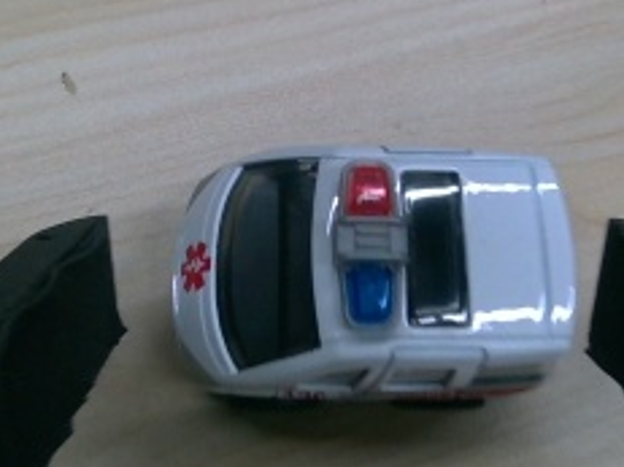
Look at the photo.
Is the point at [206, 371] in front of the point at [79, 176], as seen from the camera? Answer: Yes
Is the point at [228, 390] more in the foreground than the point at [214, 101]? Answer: Yes
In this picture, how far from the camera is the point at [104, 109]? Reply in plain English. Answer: Around 122 millimetres.
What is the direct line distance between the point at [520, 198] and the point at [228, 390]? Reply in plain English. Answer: Looks like 52 millimetres.
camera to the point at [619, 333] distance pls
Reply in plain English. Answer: Roughly 86 millimetres.
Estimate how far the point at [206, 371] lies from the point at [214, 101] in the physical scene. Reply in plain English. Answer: Around 59 millimetres, point to point.
